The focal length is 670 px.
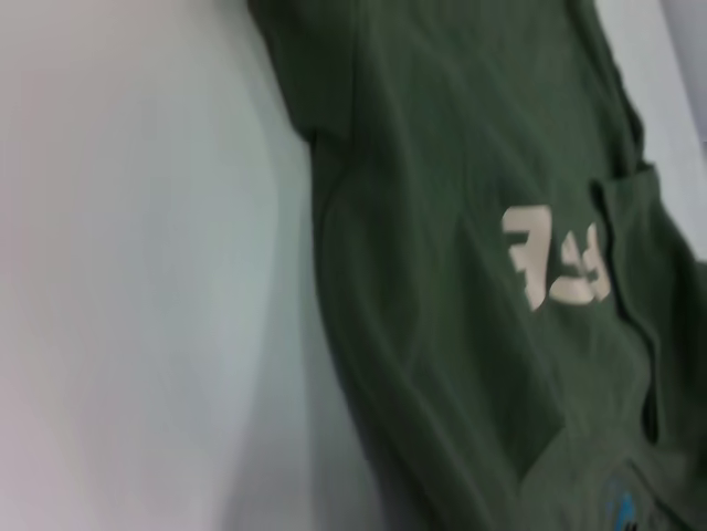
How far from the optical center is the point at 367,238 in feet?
0.735

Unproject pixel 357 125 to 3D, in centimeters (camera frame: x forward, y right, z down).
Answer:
(23.1, 0.4, -5.0)

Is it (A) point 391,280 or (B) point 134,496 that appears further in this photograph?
(A) point 391,280

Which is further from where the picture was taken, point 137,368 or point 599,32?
point 599,32

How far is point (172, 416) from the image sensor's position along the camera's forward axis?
0.171 meters

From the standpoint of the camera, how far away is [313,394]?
8.24 inches

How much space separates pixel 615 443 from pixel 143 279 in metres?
0.287

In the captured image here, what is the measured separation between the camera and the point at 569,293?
0.353 meters

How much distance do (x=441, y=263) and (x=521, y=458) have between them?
7.9 cm

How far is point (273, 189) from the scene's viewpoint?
0.218m

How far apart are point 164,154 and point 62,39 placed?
0.037 meters

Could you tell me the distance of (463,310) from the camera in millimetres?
247

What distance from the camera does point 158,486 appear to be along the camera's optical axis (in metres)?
0.163

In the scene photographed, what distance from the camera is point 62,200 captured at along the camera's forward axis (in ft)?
0.530

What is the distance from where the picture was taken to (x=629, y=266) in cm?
46.9

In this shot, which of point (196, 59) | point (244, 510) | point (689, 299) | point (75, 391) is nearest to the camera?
point (75, 391)

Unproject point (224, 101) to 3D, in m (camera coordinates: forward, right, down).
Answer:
(0.212, -0.038, -0.053)

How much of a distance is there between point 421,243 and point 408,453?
0.229ft

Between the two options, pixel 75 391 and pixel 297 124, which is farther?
pixel 297 124

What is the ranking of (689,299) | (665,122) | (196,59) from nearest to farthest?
(196,59)
(689,299)
(665,122)

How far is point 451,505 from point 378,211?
100 millimetres

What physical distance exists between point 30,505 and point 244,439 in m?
0.059

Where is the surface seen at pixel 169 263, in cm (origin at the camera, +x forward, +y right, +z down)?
(18.1, -4.7, -0.2)
